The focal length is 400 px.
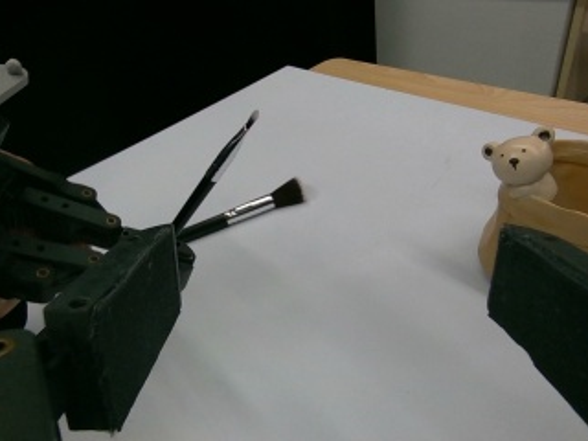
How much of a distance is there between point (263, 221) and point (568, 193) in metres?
0.23

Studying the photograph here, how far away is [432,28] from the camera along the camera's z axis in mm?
1473

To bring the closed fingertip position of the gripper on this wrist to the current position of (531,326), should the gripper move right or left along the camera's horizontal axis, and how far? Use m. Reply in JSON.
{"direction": "right", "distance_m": 0.039}

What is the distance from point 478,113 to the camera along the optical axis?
0.42 meters

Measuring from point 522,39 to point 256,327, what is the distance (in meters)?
1.45

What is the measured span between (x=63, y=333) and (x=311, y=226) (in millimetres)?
281

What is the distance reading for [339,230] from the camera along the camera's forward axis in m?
0.33

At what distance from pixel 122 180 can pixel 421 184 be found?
1.095ft

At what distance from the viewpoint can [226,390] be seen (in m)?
0.24

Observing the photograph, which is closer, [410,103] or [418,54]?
[410,103]

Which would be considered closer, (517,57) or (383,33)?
(517,57)

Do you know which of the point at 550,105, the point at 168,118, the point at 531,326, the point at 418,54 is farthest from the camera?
the point at 418,54

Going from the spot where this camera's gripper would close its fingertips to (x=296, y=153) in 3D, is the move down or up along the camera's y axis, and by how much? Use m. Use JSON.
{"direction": "up", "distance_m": 0.079}

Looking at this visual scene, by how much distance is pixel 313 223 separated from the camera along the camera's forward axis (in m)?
0.34

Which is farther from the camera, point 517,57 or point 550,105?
point 517,57

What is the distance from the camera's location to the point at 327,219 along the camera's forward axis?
0.34 metres

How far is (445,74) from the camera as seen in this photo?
1.54 metres

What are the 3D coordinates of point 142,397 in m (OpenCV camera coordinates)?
(-0.095, 0.111, 0.250)

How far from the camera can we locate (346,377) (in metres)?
0.23

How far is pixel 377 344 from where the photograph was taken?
0.24 m

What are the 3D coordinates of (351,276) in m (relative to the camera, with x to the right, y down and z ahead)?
(0.042, 0.041, 0.289)

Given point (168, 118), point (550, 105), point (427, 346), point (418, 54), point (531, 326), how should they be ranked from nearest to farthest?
point (531, 326)
point (427, 346)
point (550, 105)
point (168, 118)
point (418, 54)

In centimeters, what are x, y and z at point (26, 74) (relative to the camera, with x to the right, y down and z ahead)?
(-11.4, -6.2, 17.0)

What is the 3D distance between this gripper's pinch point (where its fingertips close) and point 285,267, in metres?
0.20

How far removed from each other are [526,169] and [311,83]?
419 mm

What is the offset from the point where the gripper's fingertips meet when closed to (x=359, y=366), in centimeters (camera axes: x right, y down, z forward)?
(2.9, 8.0, 12.5)

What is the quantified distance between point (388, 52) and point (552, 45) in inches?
23.69
